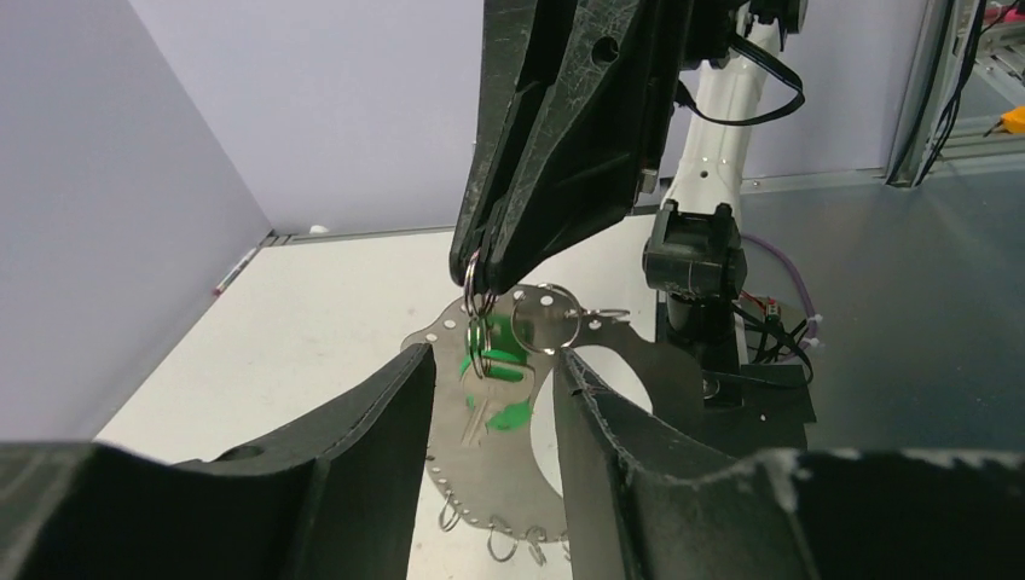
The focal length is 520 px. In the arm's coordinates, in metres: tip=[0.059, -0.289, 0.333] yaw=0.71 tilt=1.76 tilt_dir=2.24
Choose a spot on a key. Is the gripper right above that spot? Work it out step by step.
Key: pixel (492, 392)
Spot straight below the gripper: (508, 400)
Gap right in the picture ≈ -0.005 m
Gap up in the picture ≈ 0.005 m
Picture right, in the arm's axes = (cos(yaw), sin(yaw)) = (cos(0.71), sin(0.71)) = (0.758, 0.652)
Picture up, in the arm's axes = (-sin(yaw), cos(yaw)) = (-0.652, 0.758)
Move = gap right · picture right + gap up · picture up = -0.005 · (0.758, 0.652) + 0.005 · (-0.652, 0.758) = (-0.007, 0.001) m
Target = tip + move = (0.059, -0.289) + (-0.007, 0.001) = (0.052, -0.288) m
Distance to move = √((-0.007)² + 0.001²) = 0.007 m
Lined up (within 0.02 m)? 0.007 < 0.02, so yes
